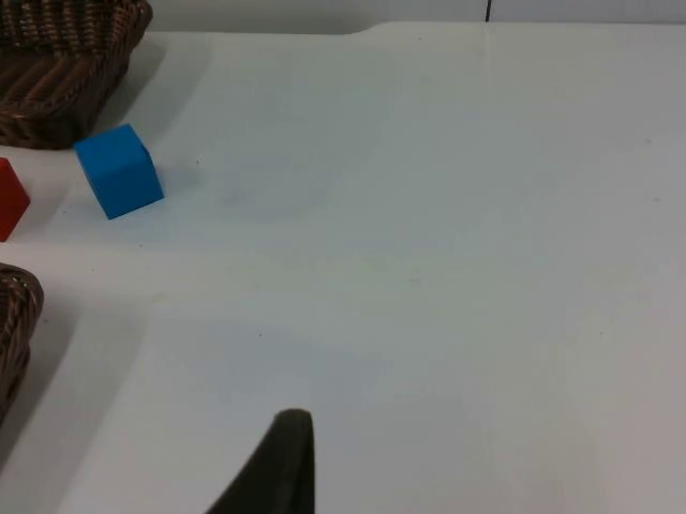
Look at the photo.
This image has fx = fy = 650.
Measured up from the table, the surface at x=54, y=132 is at 0.030 m.
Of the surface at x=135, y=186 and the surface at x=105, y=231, the surface at x=105, y=231 is lower.
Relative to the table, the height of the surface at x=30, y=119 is 0.055 m.
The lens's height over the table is 0.381 m.
